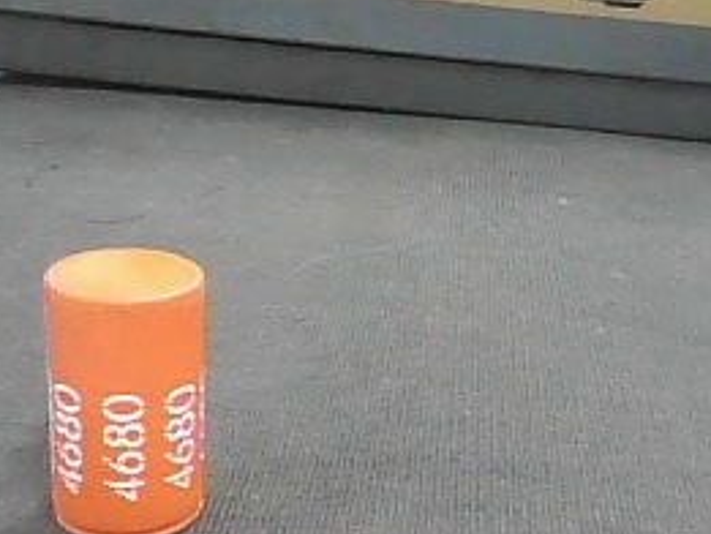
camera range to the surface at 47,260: 63.5 cm
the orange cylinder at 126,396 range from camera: 39.3 cm
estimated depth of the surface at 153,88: 94.0 cm
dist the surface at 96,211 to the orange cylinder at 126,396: 32.2 cm
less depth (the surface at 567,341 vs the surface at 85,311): The surface at 85,311
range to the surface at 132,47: 92.4 cm
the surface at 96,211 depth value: 70.1 cm
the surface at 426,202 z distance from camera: 74.8 cm
